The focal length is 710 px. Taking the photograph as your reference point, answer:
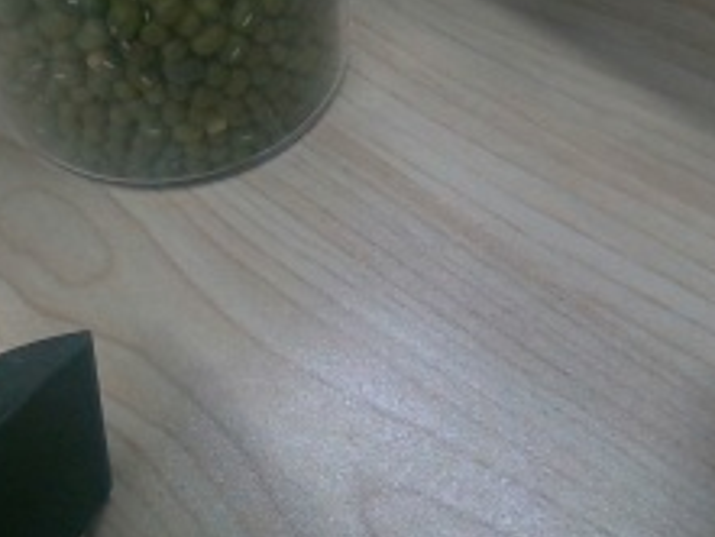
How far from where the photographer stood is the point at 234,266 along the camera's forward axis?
0.349 feet

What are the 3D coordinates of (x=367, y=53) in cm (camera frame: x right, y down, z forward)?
(0.2, -3.8, 12.8)

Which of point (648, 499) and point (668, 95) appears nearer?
point (648, 499)

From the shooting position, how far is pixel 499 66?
0.411 ft

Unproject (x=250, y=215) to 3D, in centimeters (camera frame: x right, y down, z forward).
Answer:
(-1.7, -0.8, 11.1)

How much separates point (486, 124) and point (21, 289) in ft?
0.255

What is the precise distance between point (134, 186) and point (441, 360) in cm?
5.7

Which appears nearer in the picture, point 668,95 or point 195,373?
point 195,373

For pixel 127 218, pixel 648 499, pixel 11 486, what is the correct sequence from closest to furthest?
pixel 11 486, pixel 648 499, pixel 127 218

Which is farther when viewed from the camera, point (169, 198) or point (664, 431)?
point (169, 198)

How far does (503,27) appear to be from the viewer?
130 millimetres

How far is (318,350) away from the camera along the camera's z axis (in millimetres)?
99

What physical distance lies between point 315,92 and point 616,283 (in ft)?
0.183

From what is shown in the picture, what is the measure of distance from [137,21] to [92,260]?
3.7cm

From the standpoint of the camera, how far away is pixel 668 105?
0.119 m

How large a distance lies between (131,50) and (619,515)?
86 millimetres

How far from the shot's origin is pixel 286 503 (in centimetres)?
8.8

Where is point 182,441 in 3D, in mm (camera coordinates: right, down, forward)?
(-23, 23, 93)

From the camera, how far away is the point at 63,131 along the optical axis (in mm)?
107

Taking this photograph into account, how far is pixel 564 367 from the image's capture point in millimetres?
96

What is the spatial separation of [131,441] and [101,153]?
4.4 centimetres

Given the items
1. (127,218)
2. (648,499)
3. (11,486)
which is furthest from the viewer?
(127,218)

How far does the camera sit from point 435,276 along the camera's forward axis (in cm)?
10.4
